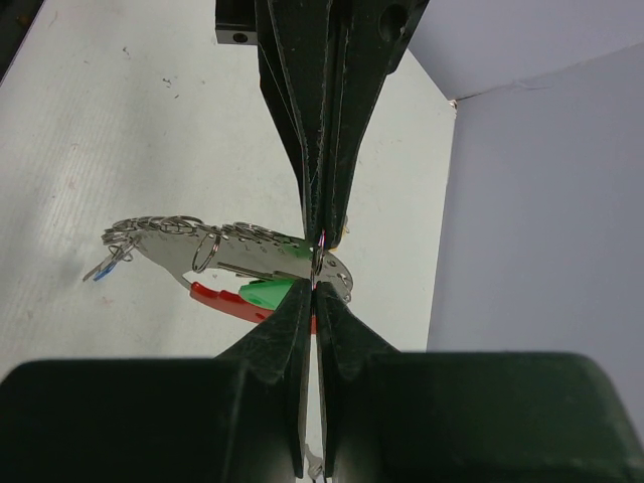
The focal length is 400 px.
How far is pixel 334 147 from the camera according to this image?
131mm

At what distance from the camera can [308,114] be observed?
12.5 centimetres

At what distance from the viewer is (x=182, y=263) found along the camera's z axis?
193 millimetres

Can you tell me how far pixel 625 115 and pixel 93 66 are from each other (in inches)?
30.94

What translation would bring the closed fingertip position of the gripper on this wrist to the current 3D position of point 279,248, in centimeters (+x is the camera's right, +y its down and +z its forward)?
(-1.3, -1.6, 1.1)

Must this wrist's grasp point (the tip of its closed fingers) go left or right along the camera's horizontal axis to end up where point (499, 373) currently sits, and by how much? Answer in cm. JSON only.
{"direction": "right", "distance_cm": 1.8}

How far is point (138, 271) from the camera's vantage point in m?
0.36

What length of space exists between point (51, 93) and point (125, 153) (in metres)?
0.07

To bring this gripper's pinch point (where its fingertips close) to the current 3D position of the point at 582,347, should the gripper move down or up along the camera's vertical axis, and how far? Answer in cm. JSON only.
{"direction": "down", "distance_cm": 14.3}

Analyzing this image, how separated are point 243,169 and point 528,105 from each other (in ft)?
2.10

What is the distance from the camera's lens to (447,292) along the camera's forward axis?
30.15 inches

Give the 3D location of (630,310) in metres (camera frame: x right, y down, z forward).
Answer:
(0.450, 0.102, 0.567)

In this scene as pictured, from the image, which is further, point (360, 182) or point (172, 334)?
point (360, 182)

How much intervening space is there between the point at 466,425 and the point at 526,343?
71.1 cm

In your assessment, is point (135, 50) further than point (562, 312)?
No

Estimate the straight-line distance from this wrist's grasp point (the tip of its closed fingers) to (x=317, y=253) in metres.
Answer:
0.01

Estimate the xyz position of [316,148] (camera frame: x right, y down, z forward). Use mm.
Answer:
(-1, -30, 131)

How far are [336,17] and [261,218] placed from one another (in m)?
0.36

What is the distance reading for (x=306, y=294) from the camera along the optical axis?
0.426 ft

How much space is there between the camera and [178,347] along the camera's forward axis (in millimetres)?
382

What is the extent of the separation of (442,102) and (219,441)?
0.91 metres

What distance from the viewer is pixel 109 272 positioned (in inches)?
12.90

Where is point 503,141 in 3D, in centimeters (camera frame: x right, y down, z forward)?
(37.3, -20.0, 79.8)

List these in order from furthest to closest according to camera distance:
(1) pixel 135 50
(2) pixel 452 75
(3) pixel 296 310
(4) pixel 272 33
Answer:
(2) pixel 452 75
(1) pixel 135 50
(4) pixel 272 33
(3) pixel 296 310

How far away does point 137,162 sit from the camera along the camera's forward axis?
363 mm

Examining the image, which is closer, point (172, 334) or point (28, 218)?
point (28, 218)

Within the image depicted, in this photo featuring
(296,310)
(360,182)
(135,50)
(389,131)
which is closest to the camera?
(296,310)
